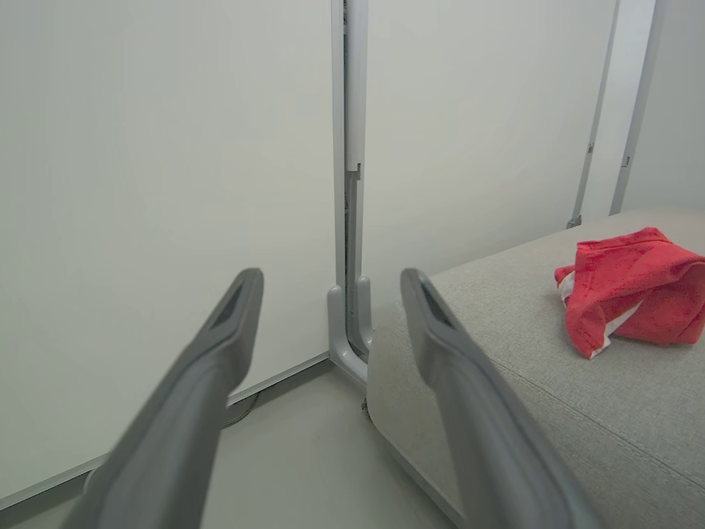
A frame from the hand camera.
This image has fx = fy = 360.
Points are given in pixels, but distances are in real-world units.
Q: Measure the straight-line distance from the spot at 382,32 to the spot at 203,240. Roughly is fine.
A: Roughly 51 cm.
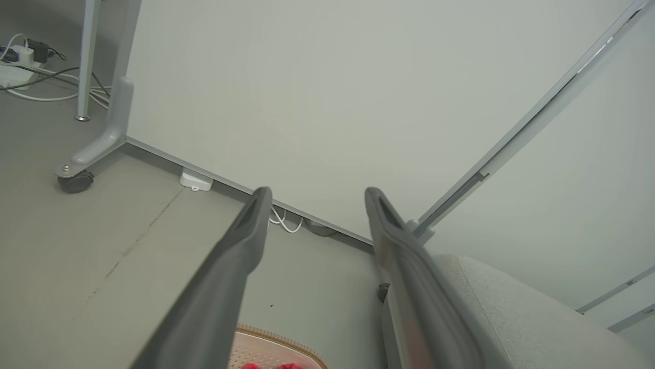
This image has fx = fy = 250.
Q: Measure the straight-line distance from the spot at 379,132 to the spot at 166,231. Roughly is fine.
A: Roughly 62 cm.
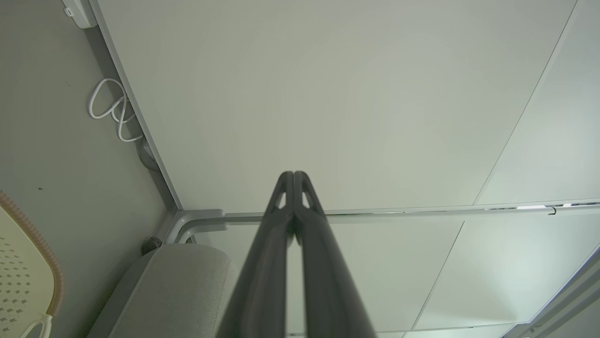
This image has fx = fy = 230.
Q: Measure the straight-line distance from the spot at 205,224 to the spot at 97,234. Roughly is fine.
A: Roughly 38 cm.
